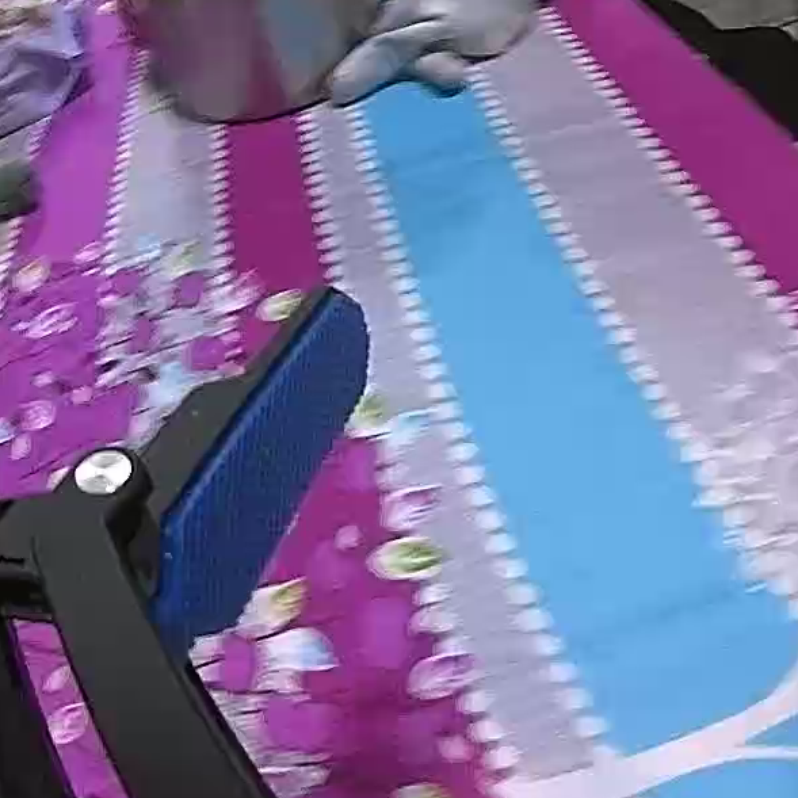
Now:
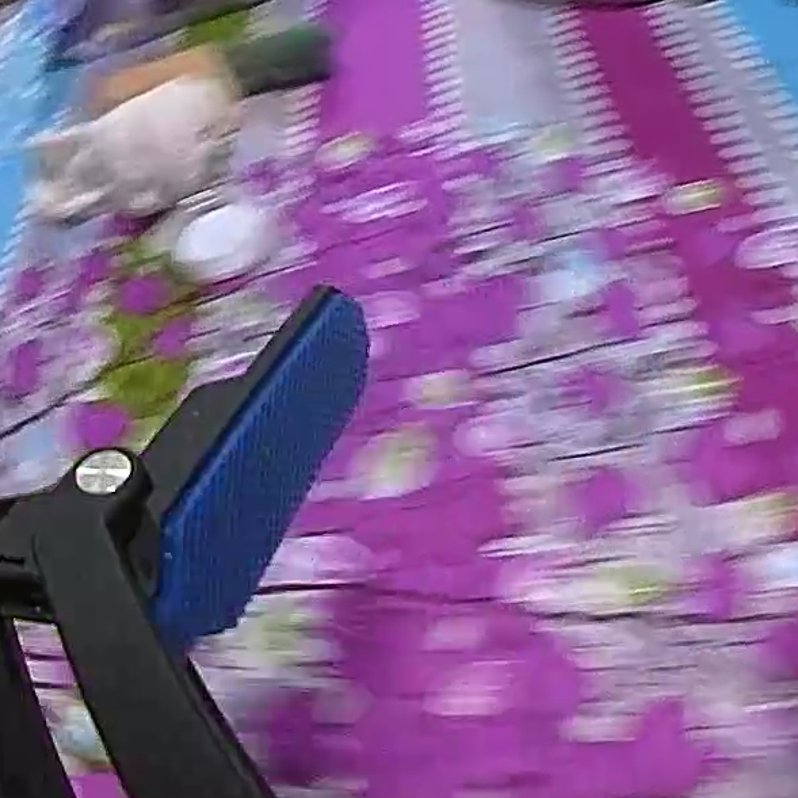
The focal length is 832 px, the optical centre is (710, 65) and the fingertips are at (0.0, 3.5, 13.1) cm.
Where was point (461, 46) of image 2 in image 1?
[132, 172]
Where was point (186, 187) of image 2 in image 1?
out of view
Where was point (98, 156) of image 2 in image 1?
out of view
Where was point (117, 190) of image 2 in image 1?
out of view
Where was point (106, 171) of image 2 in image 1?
out of view
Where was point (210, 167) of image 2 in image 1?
out of view
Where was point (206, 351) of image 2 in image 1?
out of view
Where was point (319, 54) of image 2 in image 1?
[25, 188]
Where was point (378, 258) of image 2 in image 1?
[43, 369]
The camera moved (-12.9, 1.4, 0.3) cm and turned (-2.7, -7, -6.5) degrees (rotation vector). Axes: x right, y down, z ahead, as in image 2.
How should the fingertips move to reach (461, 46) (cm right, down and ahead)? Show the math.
In image 1: (132, 172)
Lens distortion: too large to triangulate
Estimated depth: about 36.6 cm
Right of the camera: about -11.3 cm
Down from the camera: about -0.9 cm
From the fingertips = (right, down, depth) - fingertips = (-11.3, -0.9, 36.6) - (0.0, 3.5, 13.1) = (-11.3, -4.4, 23.5) cm
Between the fingers? no
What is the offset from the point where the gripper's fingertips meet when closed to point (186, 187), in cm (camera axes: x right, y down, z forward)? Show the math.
In image 1: out of view, so can't triangulate
Estimated depth: about 26.3 cm
Right of the camera: about -19.6 cm
Down from the camera: about 4.5 cm
From the fingertips = (right, down, depth) - fingertips = (-19.6, 4.5, 26.3) - (0.0, 3.5, 13.1) = (-19.6, 1.0, 13.2) cm
Between the fingers? no
